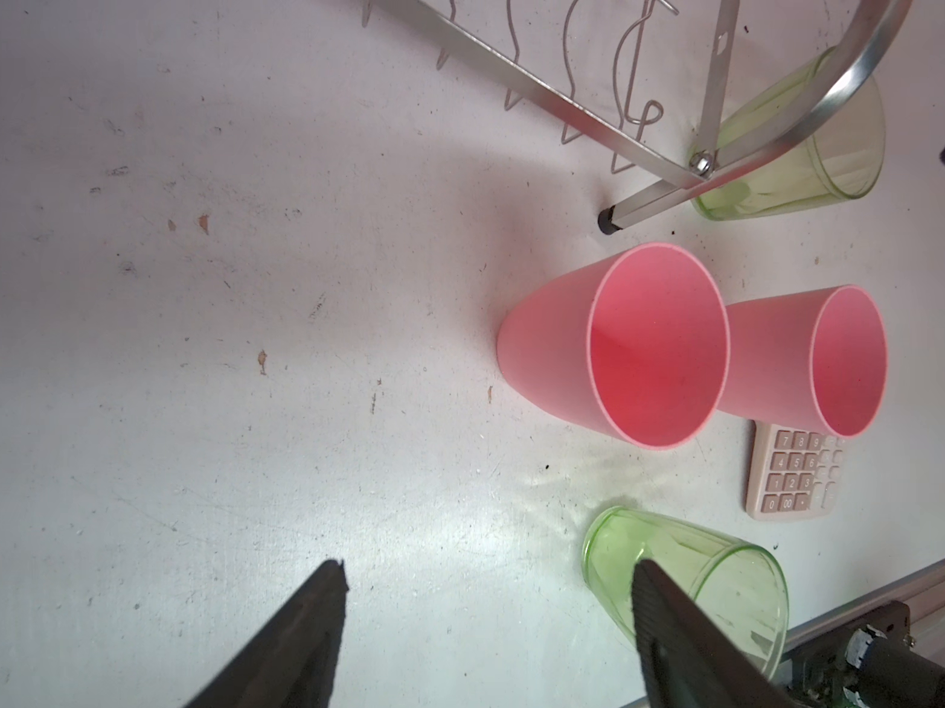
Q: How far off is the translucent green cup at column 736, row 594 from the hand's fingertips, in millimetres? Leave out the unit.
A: 228
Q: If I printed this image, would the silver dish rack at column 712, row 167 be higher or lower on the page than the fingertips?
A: Higher.
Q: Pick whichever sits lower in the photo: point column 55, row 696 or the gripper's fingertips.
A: Point column 55, row 696.
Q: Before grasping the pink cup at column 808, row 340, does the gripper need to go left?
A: No.
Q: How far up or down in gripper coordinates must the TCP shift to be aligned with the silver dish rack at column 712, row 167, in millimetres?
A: up by 76
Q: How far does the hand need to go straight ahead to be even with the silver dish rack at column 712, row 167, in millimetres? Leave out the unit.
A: 157
